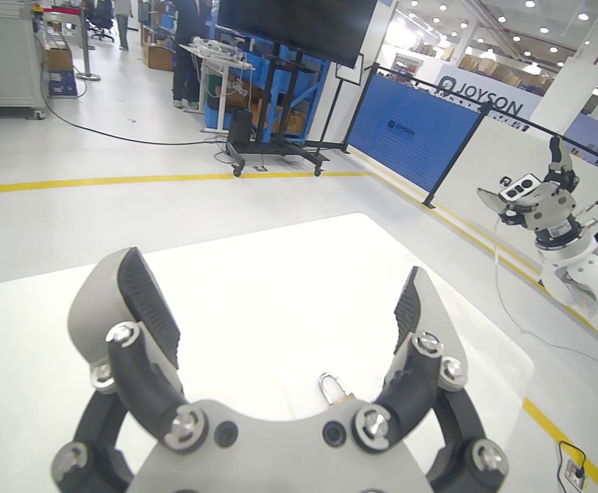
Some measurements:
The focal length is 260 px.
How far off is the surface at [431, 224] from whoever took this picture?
Its depth is about 275.0 centimetres.
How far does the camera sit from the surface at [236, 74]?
301.8 centimetres or so.
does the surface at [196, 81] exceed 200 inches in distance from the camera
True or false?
False
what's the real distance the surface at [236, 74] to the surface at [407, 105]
I get 203.8 centimetres.
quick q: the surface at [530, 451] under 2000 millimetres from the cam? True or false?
True
